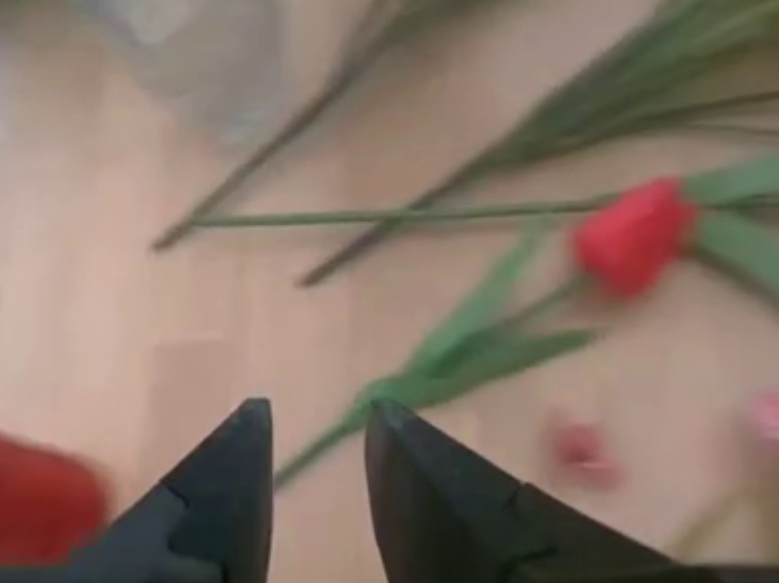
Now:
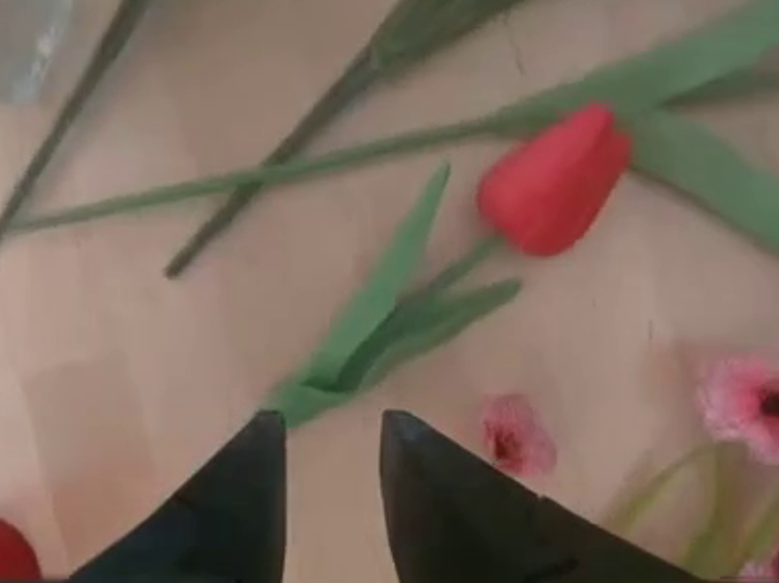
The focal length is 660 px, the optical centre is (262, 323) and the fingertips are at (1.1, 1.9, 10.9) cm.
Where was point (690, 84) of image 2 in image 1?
[745, 189]
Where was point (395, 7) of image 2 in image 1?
[525, 113]
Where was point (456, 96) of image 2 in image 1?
[559, 186]
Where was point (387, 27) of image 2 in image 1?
[514, 129]
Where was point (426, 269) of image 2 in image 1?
[513, 303]
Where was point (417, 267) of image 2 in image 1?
[506, 299]
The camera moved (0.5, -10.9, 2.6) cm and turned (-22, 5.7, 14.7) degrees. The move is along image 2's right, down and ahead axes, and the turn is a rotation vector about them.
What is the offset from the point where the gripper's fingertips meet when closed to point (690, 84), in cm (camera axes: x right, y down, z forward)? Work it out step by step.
In image 1: (745, 189)
Lens distortion: small
Without the rotation = (745, 189) rotated by (22, -5.7, -14.7) degrees = (648, -227)
Disparity in y = -227 - 84 = -311 px
Pixels from centre = -227 - 323 = -550 px
Depth = (focal length * move down - pixels from centre * move ahead) / disparity = (660 * (-10.9) - (-550) * 2.6) / (-311) = (-7194 - (-1430)) / (-311) = -5764 / (-311) = 18.5 cm
Right of the camera ≈ 12.2 cm
Down from the camera ≈ -6.8 cm
From the fingertips = (right, down, depth) - fingertips = (12.2, -6.8, 18.5) - (1.1, 1.9, 10.9) = (11.1, -8.7, 7.6) cm
Is that point where the fingertips would close? no
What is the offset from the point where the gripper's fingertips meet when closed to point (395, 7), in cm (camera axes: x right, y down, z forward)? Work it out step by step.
In image 1: (525, 113)
Lens distortion: small
Without the rotation = (525, 113) rotated by (22, -5.7, -14.7) degrees = (396, -279)
Disparity in y = -279 - 7 = -286 px
Pixels from centre = -279 - 323 = -602 px
Depth = (focal length * move down - pixels from centre * move ahead) / disparity = (660 * (-10.9) - (-602) * 2.6) / (-286) = (-7194 - (-1565.2)) / (-286) = -5628.8 / (-286) = 19.7 cm
Right of the camera = (x - centre x) * depth / focal length = (395 - 262) * 19.7 / 660 = 4.0 cm
Down from the camera = (y - centre y) * depth / focal length = (7 - 323) * 19.7 / 660 = -9.4 cm
From the fingertips = (right, down, depth) - fingertips = (4.0, -9.4, 19.7) - (1.1, 1.9, 10.9) = (2.9, -11.3, 8.8) cm
Is that point where the fingertips would close? no
